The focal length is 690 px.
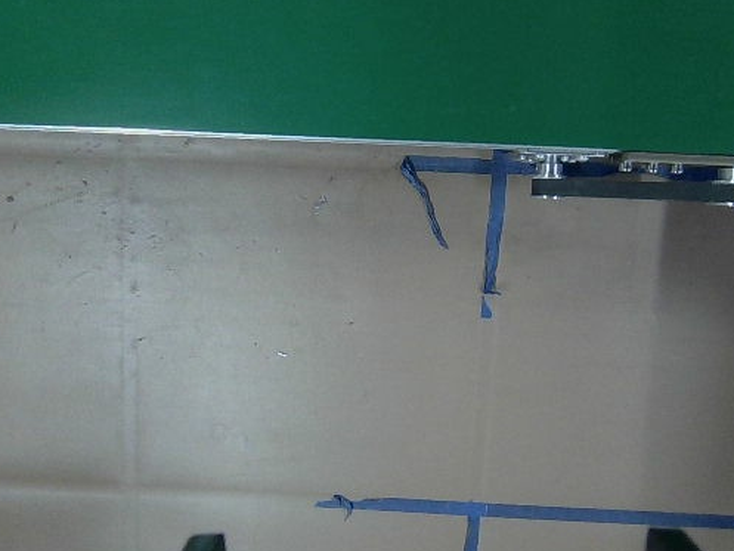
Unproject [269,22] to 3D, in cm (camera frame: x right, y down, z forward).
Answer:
(-5.3, -13.8, 38.3)

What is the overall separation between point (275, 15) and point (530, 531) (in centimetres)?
37.7

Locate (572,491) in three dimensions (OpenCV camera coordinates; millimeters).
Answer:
(145, 152, 476)

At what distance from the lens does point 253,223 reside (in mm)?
466

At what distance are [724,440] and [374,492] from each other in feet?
0.81

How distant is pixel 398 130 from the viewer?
384mm

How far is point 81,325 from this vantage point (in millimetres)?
479

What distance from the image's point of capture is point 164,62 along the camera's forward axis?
387mm

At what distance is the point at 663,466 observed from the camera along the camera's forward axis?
47.1cm

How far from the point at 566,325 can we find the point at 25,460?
393 mm

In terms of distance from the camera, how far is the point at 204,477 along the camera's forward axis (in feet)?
1.60

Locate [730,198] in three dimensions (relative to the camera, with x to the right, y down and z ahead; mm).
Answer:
(202, -43, 379)

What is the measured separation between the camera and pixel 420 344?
470 mm

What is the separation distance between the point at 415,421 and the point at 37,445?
0.27m

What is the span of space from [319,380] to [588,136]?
0.774 feet

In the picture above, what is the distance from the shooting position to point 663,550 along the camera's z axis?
0.13 metres

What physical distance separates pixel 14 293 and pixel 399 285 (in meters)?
0.27

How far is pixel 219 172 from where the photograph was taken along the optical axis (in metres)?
0.46
